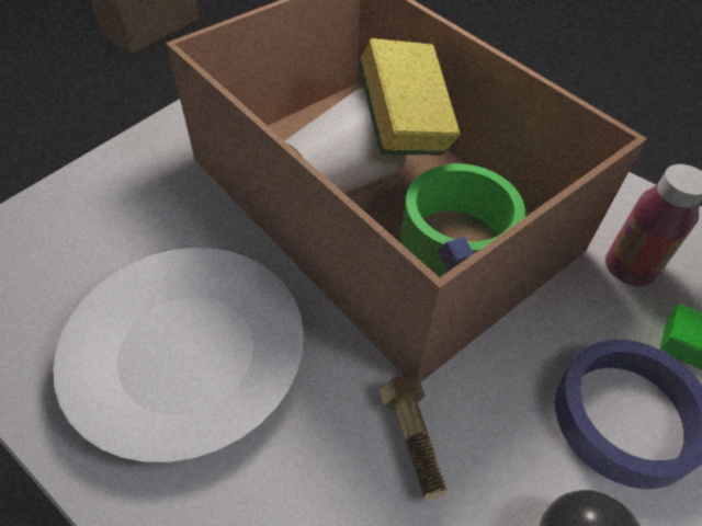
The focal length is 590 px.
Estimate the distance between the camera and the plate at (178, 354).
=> Approx. 41.7 centimetres.
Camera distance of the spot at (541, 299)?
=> Approx. 46.0 centimetres.
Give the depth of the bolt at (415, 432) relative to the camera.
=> Approx. 37.0 centimetres.
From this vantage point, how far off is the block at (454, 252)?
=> Approx. 40.2 centimetres.
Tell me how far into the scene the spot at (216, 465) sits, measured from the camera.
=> Approx. 37.4 centimetres.
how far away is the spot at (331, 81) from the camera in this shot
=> Approx. 59.8 centimetres.
